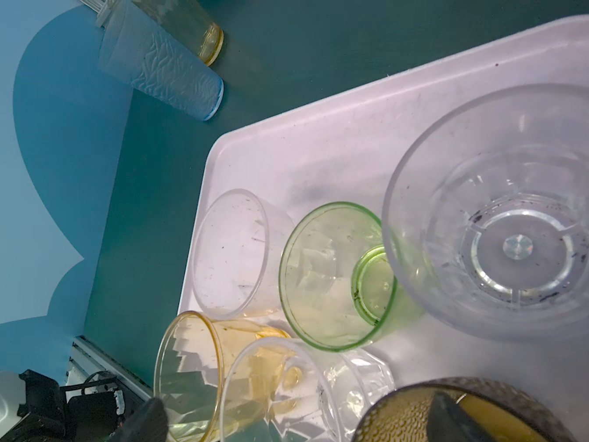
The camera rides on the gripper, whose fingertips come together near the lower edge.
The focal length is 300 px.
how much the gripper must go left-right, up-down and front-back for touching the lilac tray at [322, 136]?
Right 3 cm, up 4 cm, forward 23 cm.
